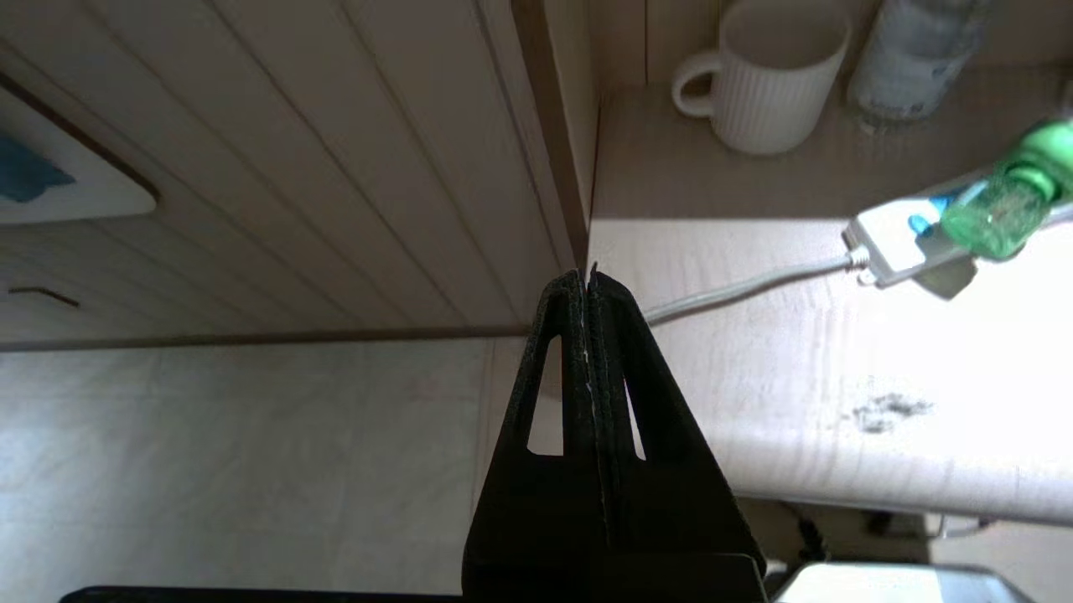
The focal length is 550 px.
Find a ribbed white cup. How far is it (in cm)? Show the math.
Location: (773, 64)
Opposite edges: (719, 30), (823, 106)
Apparent size = √((823 - 719)² + (106 - 30)²) = 129 px
Real size ≈ 9.6 cm
Depth = focal length · real size / apparent size = 550 · 9.6 / 129 = 40.9 cm
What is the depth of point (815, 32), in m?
0.390
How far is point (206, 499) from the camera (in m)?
1.159
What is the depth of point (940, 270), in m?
0.383
